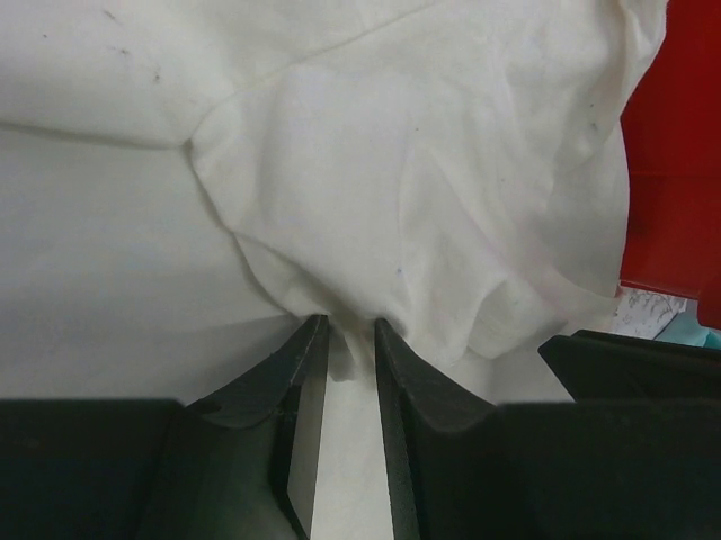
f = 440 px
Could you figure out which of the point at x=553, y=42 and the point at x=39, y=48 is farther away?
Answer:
point at x=553, y=42
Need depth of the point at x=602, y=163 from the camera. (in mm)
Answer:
216
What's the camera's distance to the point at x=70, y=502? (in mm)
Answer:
30
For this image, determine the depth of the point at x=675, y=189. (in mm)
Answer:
216
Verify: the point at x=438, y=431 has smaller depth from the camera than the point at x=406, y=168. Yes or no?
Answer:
Yes.
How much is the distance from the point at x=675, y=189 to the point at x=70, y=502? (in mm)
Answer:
265
